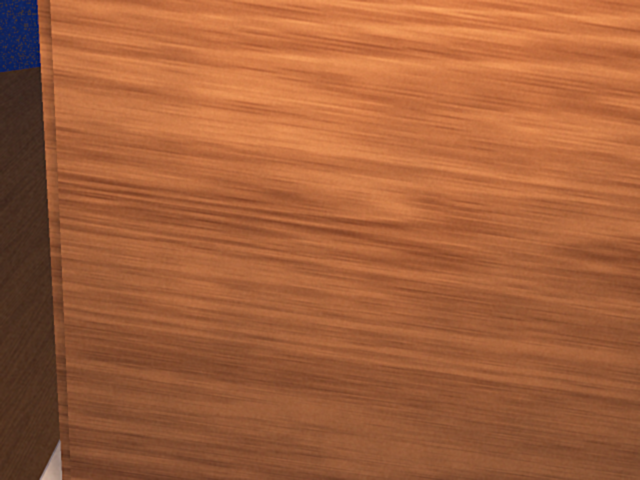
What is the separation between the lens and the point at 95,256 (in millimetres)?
437

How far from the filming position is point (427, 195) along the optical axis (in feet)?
1.326

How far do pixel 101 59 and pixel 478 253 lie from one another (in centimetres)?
22.2

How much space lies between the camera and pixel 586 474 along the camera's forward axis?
0.495 meters

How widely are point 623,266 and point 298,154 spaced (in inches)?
7.39

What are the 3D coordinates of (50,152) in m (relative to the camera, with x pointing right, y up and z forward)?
(-0.145, 0.047, 0.410)

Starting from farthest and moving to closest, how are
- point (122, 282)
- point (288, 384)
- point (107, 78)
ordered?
point (288, 384), point (122, 282), point (107, 78)

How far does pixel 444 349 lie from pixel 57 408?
1292 millimetres

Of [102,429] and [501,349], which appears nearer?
[501,349]

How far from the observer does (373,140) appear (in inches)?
15.39

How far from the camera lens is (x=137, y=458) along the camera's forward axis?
1.686ft

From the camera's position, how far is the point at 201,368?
472 millimetres

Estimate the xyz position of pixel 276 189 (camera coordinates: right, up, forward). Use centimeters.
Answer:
(-2.3, 2.7, 40.8)

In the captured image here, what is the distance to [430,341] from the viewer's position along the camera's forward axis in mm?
451

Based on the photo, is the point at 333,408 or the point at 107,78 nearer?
the point at 107,78

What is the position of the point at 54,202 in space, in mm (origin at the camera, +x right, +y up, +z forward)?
(-148, 21, 425)

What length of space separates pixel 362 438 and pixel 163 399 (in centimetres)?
13.0

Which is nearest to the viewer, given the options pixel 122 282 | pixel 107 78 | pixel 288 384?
pixel 107 78

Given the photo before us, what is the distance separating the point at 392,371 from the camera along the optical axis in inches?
18.25

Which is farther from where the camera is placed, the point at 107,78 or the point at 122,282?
the point at 122,282

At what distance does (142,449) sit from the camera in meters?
0.509

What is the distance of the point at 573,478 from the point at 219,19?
0.362m

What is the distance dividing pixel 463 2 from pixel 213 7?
0.118 metres
